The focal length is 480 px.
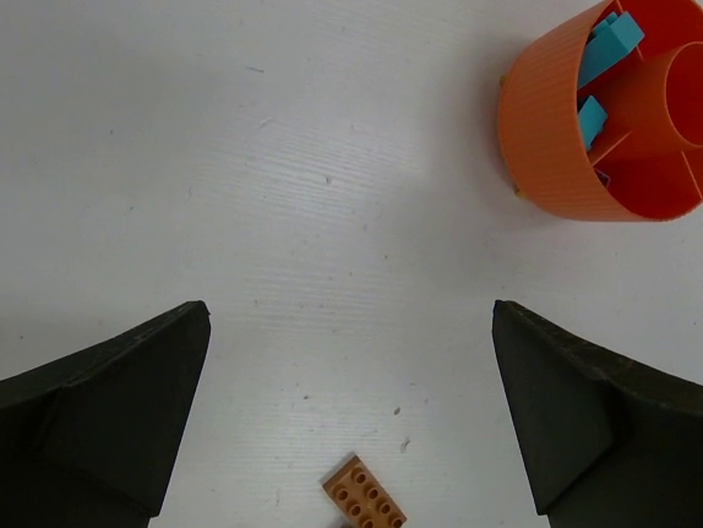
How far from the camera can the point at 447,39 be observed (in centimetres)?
34.5

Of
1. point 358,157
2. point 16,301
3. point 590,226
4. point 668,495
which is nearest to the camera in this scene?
point 668,495

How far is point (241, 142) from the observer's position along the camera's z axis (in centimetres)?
30.0

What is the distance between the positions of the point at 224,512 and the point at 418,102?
0.305 metres

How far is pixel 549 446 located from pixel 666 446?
0.148ft

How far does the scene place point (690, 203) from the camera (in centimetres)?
31.9

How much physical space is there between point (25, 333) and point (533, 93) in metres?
0.335

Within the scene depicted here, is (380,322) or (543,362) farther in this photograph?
(380,322)

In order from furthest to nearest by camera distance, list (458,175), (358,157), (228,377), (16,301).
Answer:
(458,175), (358,157), (228,377), (16,301)

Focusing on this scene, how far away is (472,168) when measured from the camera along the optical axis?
0.358 metres

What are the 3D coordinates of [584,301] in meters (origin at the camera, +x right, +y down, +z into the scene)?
(0.201, 0.033, 0.404)

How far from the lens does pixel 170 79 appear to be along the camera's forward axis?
0.932 feet

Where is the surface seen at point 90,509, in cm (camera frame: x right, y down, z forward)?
(-5.0, 4.6, 9.2)

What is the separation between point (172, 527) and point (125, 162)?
22.3cm

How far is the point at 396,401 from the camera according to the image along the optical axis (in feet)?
1.139

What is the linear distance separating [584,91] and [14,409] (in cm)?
34.2

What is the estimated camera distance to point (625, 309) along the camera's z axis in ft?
1.381

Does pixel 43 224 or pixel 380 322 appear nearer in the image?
pixel 43 224

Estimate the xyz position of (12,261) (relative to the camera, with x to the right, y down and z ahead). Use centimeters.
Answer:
(-18.3, -0.1, 26.3)

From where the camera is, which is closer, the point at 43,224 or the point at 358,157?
the point at 43,224

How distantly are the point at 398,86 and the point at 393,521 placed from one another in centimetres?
30.7

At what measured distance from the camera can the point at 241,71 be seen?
0.298 meters

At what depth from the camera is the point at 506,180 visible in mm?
369
